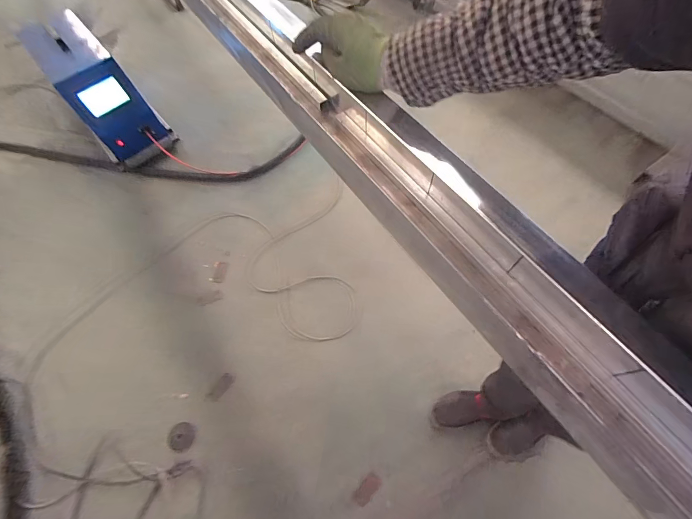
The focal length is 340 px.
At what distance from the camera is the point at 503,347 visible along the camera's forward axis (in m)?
0.418

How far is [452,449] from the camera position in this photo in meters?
1.031

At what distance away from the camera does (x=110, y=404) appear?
1.104 m

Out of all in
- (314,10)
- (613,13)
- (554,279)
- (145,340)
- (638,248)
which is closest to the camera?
(613,13)

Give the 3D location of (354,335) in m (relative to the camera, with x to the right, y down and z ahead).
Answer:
(0.031, 0.279, 1.233)

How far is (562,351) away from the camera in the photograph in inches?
13.97

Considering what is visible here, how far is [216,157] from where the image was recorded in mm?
1574

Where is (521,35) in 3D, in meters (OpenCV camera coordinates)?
(0.172, -0.220, 0.330)

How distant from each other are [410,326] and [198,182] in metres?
1.120

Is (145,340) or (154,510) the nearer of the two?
(154,510)

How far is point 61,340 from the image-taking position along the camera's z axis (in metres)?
1.231

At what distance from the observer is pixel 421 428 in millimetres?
1083

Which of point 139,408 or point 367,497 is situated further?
point 139,408

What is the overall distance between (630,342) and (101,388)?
1.416 metres

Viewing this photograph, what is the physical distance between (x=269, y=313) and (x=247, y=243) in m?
0.315

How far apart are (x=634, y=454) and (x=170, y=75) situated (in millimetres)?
2286

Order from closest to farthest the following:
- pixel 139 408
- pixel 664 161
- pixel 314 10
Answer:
1. pixel 139 408
2. pixel 664 161
3. pixel 314 10

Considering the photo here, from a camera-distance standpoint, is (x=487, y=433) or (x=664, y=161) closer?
(x=487, y=433)

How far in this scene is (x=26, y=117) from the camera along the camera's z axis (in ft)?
5.648

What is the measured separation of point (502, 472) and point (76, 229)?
1.836 metres

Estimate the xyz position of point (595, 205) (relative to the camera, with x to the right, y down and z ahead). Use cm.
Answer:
(103.8, -22.4, 140.3)

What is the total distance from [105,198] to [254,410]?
3.742 ft

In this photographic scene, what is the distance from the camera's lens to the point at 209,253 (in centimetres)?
136.7
